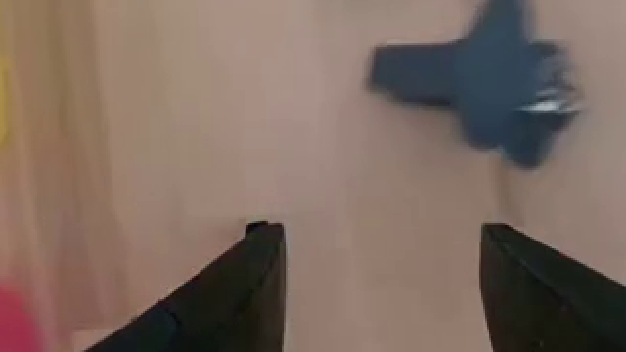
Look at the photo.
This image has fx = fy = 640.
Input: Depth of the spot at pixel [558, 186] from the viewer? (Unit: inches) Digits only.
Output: 7.0
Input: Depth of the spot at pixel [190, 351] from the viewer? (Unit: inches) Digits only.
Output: 2.6
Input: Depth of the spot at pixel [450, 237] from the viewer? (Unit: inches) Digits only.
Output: 7.2
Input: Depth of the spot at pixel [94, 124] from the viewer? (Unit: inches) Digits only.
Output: 7.7
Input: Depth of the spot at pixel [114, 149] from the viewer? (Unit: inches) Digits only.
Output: 7.7
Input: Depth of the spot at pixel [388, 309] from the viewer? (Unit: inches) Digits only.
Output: 7.3
